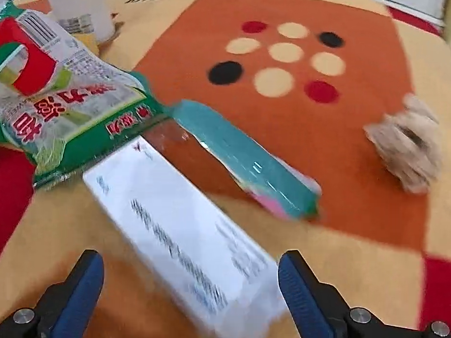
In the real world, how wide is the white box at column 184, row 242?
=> 44 millimeters
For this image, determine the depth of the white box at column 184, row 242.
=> 138 millimeters
